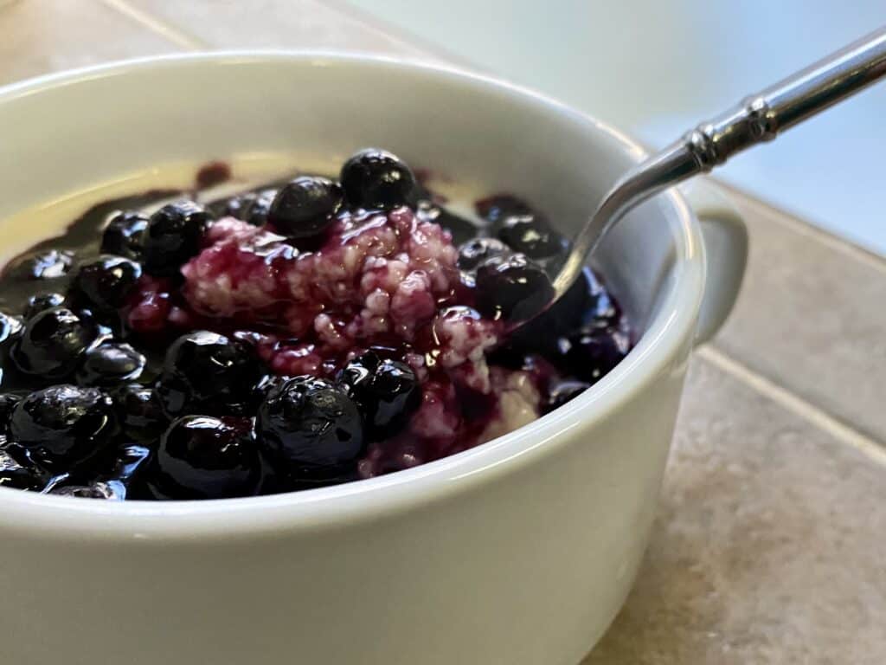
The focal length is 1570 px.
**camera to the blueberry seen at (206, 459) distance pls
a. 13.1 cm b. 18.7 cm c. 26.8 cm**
b. 18.7 cm

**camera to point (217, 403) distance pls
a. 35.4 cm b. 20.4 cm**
b. 20.4 cm

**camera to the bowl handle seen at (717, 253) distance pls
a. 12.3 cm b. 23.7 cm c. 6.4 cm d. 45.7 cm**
b. 23.7 cm

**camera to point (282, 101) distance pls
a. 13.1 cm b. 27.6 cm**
b. 27.6 cm

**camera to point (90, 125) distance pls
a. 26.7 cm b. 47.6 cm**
a. 26.7 cm

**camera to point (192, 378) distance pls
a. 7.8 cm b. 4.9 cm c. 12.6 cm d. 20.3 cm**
d. 20.3 cm

